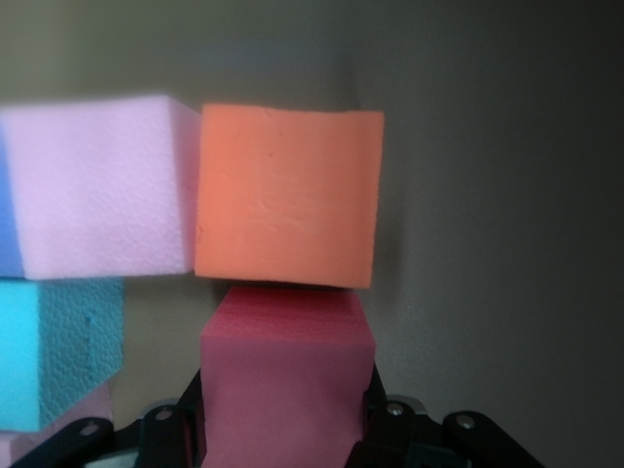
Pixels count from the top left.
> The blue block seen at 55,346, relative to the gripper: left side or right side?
Left
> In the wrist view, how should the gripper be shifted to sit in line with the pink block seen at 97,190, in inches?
Left 2.4 in; up 3.1 in
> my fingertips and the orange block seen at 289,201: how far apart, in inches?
3.2 in
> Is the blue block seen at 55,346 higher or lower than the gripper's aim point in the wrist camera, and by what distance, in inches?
Up 0.7 in
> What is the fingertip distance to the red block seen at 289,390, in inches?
1.7 in
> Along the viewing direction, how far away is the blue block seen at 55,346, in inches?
5.9 in
